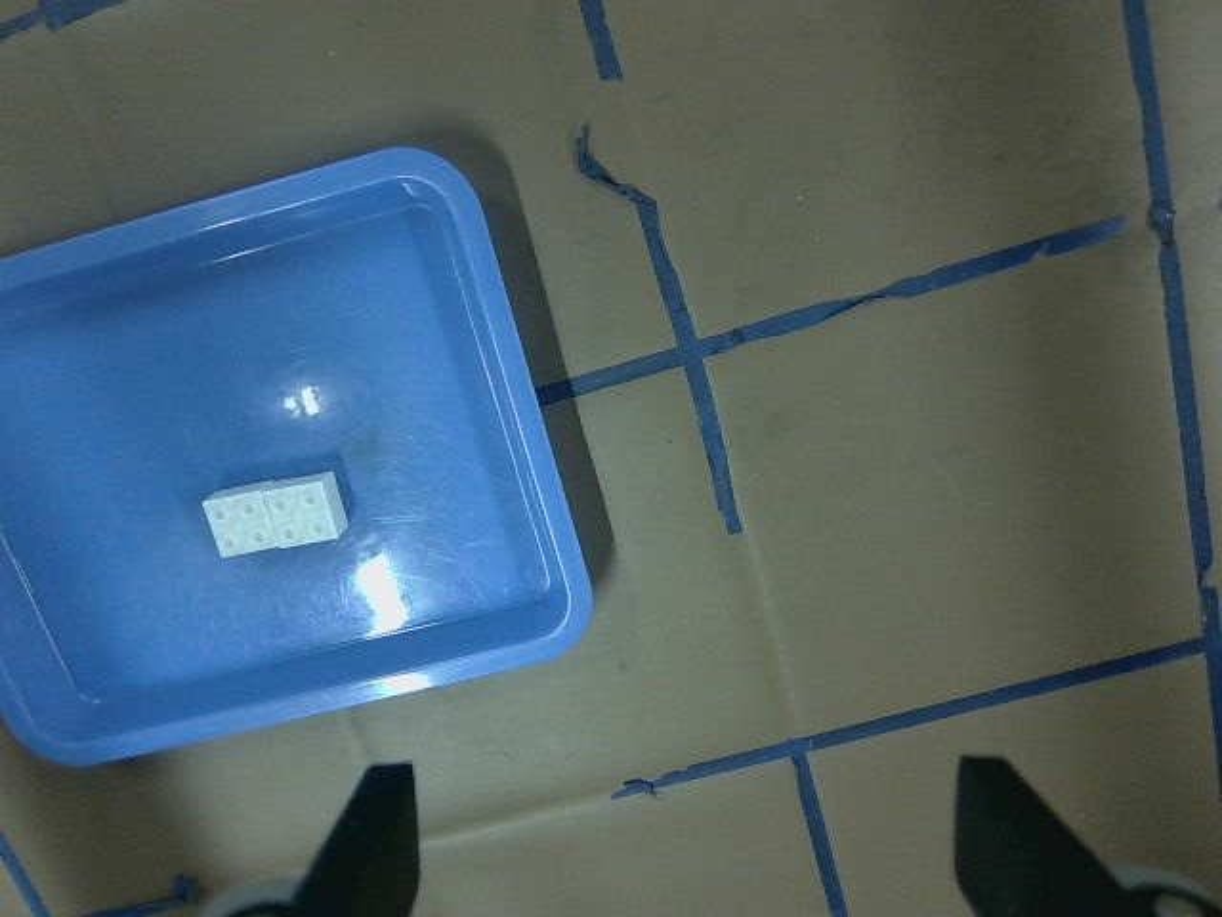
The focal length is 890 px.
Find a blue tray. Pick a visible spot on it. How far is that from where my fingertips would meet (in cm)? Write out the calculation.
Where the fingertips would meet: pixel (680, 778), depth ≈ 16.0 cm
Blue tray: pixel (308, 323), depth ≈ 45.2 cm
Forward = object depth - fingertip depth = 45.2 - 16.0 = 29.2 cm
Right of the fingertips ≈ -16.8 cm
Down from the fingertips ≈ -12.6 cm
Straight-line distance = √(forward² + right² + down²) = √(29.2² + (-16.8)² + (-12.6)²) = 36.0 cm
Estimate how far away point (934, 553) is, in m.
0.481
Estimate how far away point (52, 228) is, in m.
0.443
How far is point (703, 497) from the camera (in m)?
0.474
